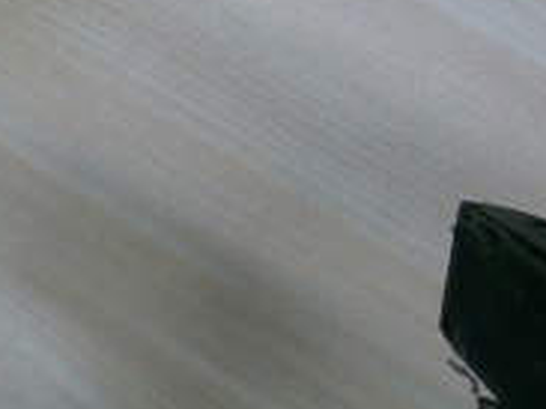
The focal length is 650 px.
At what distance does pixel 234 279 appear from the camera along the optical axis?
0.148 meters

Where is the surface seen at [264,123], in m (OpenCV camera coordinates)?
(-0.003, -0.018, 0.151)

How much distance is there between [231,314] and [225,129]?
42 mm

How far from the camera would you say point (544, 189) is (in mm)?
159

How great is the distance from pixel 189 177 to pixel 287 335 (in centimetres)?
4.2

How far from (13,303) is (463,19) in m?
0.122

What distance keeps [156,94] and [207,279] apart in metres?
0.044

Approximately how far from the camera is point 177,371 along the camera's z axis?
14.4 cm

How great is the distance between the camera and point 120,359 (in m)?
0.143

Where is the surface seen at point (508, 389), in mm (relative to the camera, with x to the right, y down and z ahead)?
(29, 24, 91)

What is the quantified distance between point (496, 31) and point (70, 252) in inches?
4.31

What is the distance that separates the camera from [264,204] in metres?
0.150

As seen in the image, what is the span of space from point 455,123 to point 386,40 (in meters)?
0.024

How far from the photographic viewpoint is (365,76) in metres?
0.155

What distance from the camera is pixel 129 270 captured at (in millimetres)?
144

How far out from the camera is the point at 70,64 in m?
0.145

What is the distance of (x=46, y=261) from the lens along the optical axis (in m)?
0.142

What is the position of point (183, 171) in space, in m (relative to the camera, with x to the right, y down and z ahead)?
(-0.021, -0.007, 0.147)
